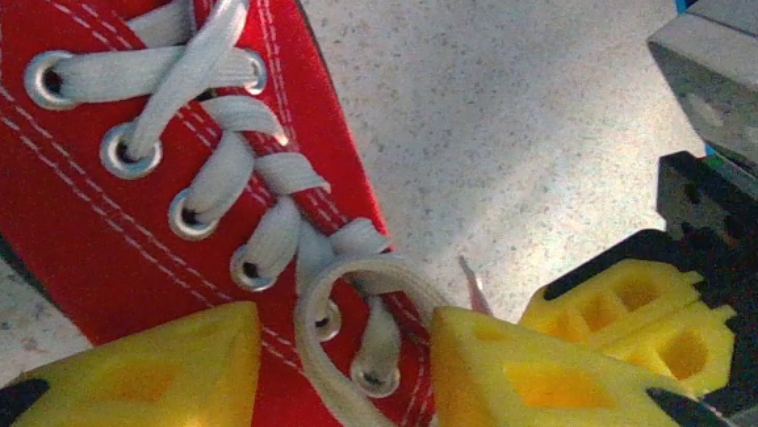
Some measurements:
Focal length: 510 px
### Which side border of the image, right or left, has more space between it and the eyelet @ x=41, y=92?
right

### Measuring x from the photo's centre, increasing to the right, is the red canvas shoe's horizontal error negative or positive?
negative

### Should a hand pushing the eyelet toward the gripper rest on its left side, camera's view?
yes

